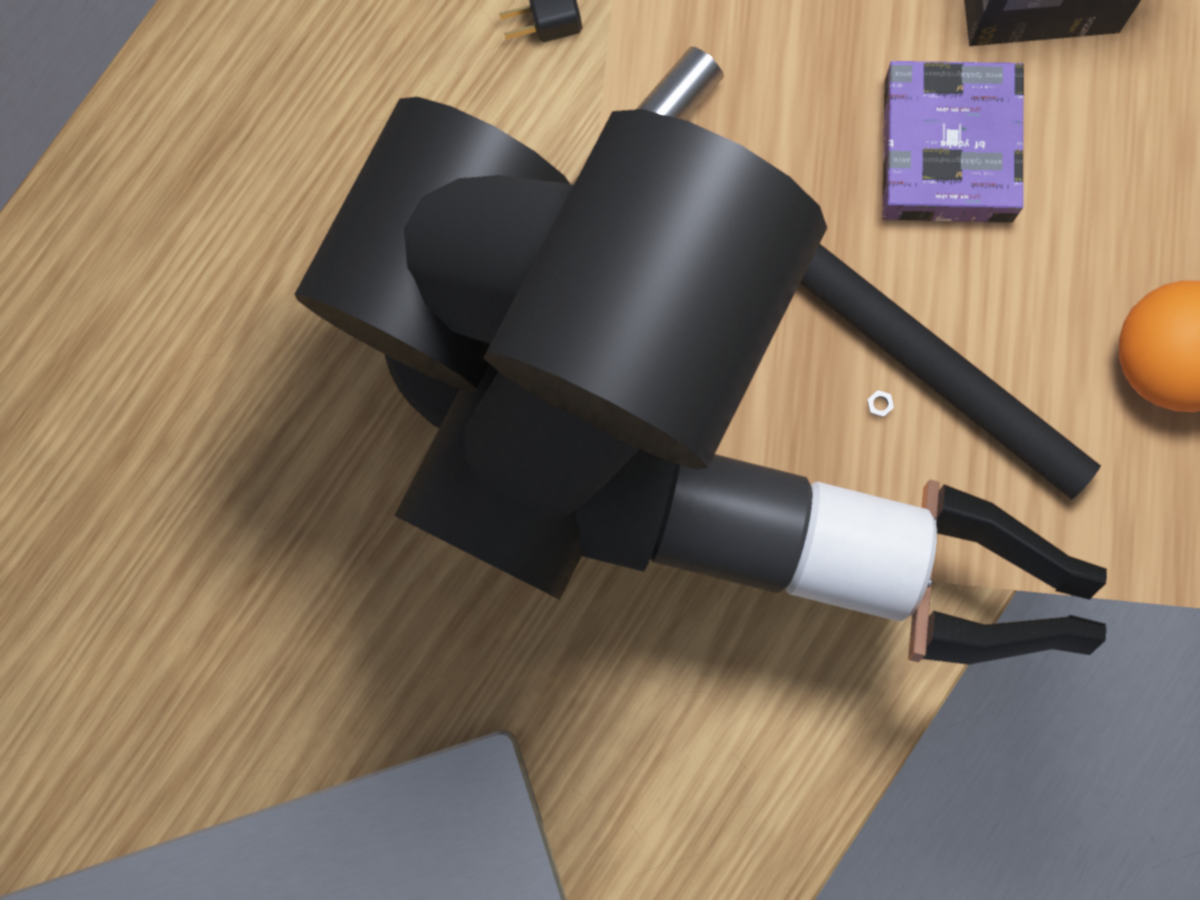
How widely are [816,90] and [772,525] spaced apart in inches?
11.88

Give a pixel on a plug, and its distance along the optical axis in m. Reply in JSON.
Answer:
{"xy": [548, 19], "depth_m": 0.872}

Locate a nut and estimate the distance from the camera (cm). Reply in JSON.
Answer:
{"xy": [885, 398], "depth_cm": 84.8}

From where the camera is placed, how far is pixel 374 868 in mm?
820

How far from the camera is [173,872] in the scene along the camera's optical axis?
2.714ft

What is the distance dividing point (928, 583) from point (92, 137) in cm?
55.9

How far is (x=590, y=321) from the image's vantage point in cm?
50.6

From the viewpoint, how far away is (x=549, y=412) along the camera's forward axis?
0.59 meters

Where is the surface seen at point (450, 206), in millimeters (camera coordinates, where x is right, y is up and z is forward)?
(-61, 99, 612)

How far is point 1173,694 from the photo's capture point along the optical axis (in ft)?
5.18

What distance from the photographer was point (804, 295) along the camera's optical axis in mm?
863

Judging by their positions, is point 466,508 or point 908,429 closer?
point 466,508

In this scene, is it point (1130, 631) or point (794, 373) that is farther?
point (1130, 631)

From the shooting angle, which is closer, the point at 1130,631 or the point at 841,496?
the point at 841,496

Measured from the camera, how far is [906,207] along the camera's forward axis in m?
0.84

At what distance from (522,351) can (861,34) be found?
46.2 cm

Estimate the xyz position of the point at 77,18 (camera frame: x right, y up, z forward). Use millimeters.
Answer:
(-615, 508, 1770)

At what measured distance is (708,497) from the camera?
28.05 inches

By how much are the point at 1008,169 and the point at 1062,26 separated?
0.10 metres
